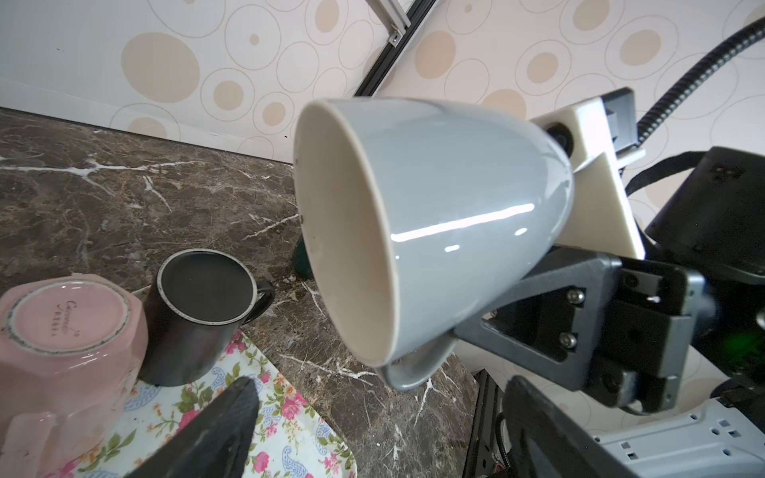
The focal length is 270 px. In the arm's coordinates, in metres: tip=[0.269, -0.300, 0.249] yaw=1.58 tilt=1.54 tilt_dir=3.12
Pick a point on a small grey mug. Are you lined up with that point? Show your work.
Small grey mug: at (434, 188)
Spot straight below the gripper: (376, 394)
Offset right in the image: about -0.032 m (measured in the arm's xy plane; from this camera angle, the point appears right of the landing spot)
Offset up in the image: about 0.008 m
Image right, in the arm's axes = (cos(yaw), sin(yaw)) = (cos(1.58), sin(1.58)) = (-0.009, 1.000)
Image up, in the arm's axes = (-sin(yaw), cos(yaw)) = (-1.000, -0.009)
Move = offset right * image right + offset up * image up = -0.032 * (-0.009, 1.000) + 0.008 * (-1.000, -0.009) = (-0.008, -0.032) m
New position = tip + move = (0.269, -0.300) + (-0.008, -0.032) = (0.261, -0.332) m
Length of the move = sqrt((-0.008)^2 + (-0.032)^2) = 0.033 m
Lined up (within 0.02 m)? 0.033 >= 0.02, so no
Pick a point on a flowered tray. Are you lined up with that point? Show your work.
Flowered tray: at (296, 449)
Spot straight below the gripper: (376, 394)
Offset right in the image: about 0.082 m (measured in the arm's xy plane; from this camera angle, the point appears left of the landing spot)
Offset up in the image: about 0.092 m (measured in the arm's xy plane; from this camera angle, the point appears below the landing spot)
Image right, in the arm's axes = (cos(yaw), sin(yaw)) = (cos(1.58), sin(1.58)) = (-0.009, 1.000)
Image up, in the arm's axes = (-sin(yaw), cos(yaw)) = (-1.000, -0.009)
Move = offset right * image right + offset up * image up = 0.082 * (-0.009, 1.000) + 0.092 * (-1.000, -0.009) = (-0.093, 0.081) m
New position = tip + move = (0.269, -0.300) + (-0.093, 0.081) = (0.176, -0.219) m
Length of the move = sqrt((-0.093)^2 + 0.081^2) = 0.123 m
Lined up (within 0.02 m)? 0.123 >= 0.02, so no
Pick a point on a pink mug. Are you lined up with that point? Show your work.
Pink mug: at (73, 322)
Spot straight below the gripper: (376, 394)
Offset right in the image: about -0.118 m
Offset up in the image: about 0.057 m
Image right, in the arm's axes = (cos(yaw), sin(yaw)) = (cos(1.58), sin(1.58)) = (-0.009, 1.000)
Image up, in the arm's axes = (-sin(yaw), cos(yaw)) = (-1.000, -0.009)
Move = offset right * image right + offset up * image up = -0.118 * (-0.009, 1.000) + 0.057 * (-1.000, -0.009) = (-0.056, -0.119) m
New position = tip + move = (0.269, -0.300) + (-0.056, -0.119) = (0.213, -0.419) m
Length of the move = sqrt((-0.056)^2 + (-0.119)^2) = 0.132 m
Lined up (within 0.02 m)? 0.132 >= 0.02, so no
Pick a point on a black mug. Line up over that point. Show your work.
Black mug: at (203, 301)
Spot straight below the gripper: (376, 394)
Offset right in the image: about -0.073 m
Offset up in the image: about 0.118 m
Image right, in the arm's axes = (cos(yaw), sin(yaw)) = (cos(1.58), sin(1.58)) = (-0.009, 1.000)
Image up, in the arm's axes = (-sin(yaw), cos(yaw)) = (-1.000, -0.009)
Move = offset right * image right + offset up * image up = -0.073 * (-0.009, 1.000) + 0.118 * (-1.000, -0.009) = (-0.117, -0.074) m
New position = tip + move = (0.269, -0.300) + (-0.117, -0.074) = (0.152, -0.374) m
Length of the move = sqrt((-0.117)^2 + (-0.074)^2) = 0.138 m
Lined up to begin with (within 0.02 m)? 0.138 >= 0.02, so no
